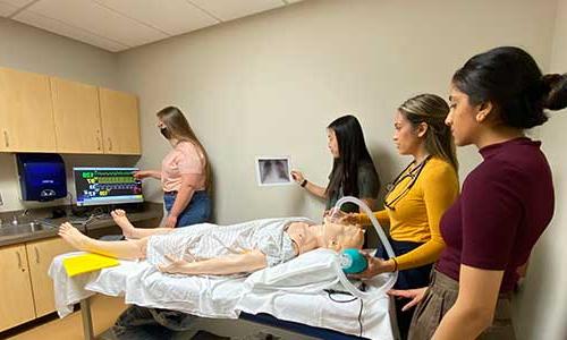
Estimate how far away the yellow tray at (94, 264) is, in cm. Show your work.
Edges: (66, 273), (119, 260)
Real size ≈ 29.6 cm
Apparent size = √((119 - 66)² + (273 - 260)²) = 55 px
Focal length ≈ 300 px
Distance from the camera = focal length × real size / apparent size = 300 × 29.6 / 55 = 161.5 cm
